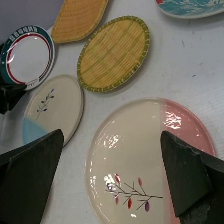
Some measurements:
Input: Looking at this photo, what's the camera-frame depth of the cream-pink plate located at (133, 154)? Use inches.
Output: 11.2 in.
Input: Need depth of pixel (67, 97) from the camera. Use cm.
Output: 42.8 cm.
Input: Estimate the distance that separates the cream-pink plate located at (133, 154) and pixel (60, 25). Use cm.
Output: 46.1 cm.
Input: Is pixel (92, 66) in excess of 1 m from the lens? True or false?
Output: False.
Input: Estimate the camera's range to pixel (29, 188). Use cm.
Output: 9.6 cm.
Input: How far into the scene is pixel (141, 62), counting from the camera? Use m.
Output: 0.322 m.
